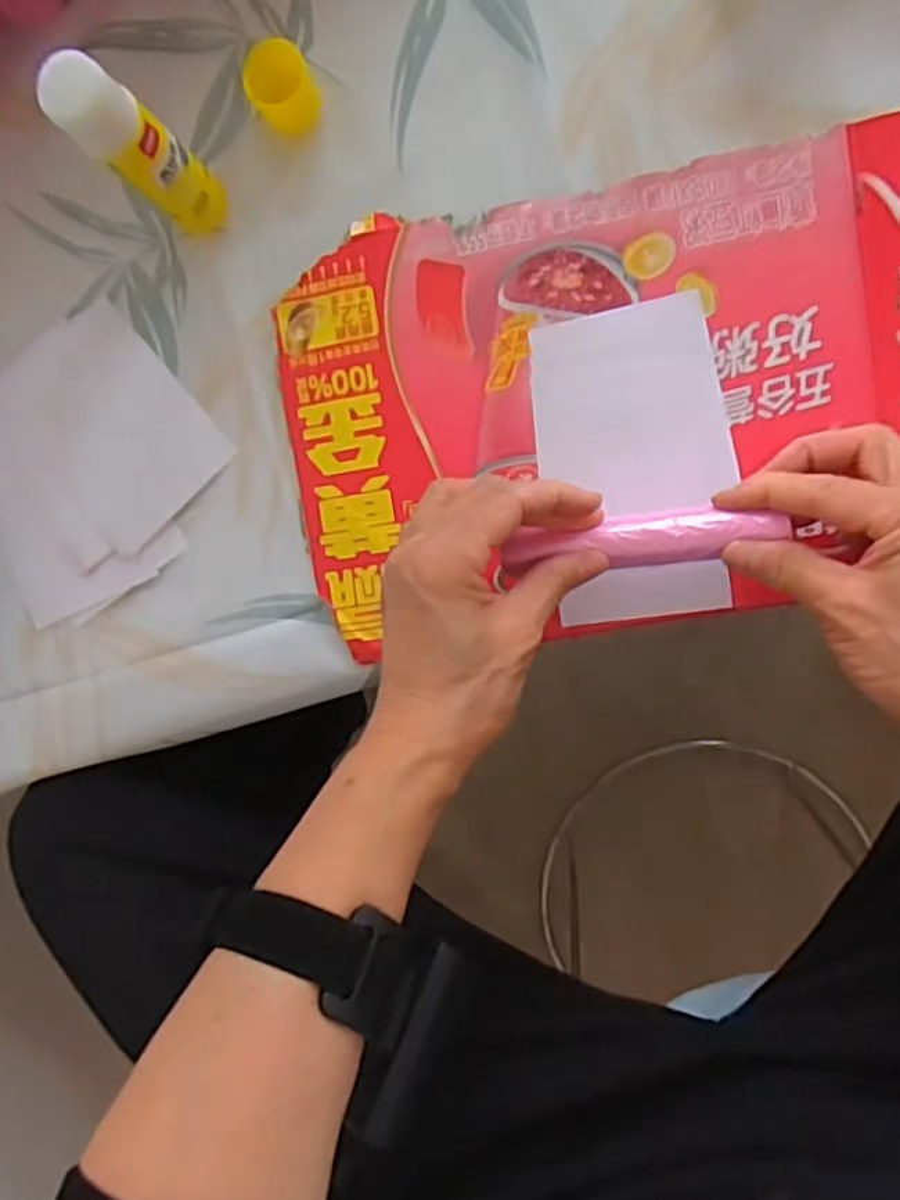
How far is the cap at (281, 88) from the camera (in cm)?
38.6
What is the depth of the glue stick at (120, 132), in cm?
35.7
